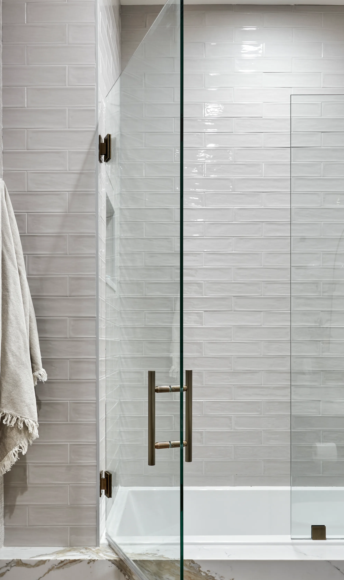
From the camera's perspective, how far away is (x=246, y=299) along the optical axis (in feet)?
9.77

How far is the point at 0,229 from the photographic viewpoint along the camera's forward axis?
6.09 feet

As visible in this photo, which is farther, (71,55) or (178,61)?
(71,55)

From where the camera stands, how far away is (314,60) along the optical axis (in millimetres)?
3075

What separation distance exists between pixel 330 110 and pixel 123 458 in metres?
1.41

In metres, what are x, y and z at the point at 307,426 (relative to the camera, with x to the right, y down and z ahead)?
(0.48, 0.48, 2.14)

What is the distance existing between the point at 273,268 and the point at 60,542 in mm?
1601

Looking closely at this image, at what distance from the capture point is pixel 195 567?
6.10 feet

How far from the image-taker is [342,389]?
2131 mm

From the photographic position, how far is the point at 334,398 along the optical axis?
213cm

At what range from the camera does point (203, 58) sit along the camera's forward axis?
122 inches

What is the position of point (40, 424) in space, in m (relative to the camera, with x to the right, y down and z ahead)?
(-0.43, 0.44, 2.05)

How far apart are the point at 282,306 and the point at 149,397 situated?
1422mm

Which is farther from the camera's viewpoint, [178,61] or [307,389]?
[307,389]

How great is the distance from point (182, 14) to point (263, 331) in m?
1.67

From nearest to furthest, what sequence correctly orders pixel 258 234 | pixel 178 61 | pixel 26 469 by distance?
pixel 178 61, pixel 26 469, pixel 258 234

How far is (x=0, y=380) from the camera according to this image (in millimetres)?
1799

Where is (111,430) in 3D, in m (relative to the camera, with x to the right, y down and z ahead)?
(-0.21, 0.49, 2.13)

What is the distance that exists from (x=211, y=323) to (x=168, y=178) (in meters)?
1.38

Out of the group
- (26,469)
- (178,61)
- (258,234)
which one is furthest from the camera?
(258,234)

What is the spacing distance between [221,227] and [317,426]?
3.98 ft

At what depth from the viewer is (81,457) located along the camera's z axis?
6.66 ft

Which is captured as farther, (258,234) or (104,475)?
(258,234)
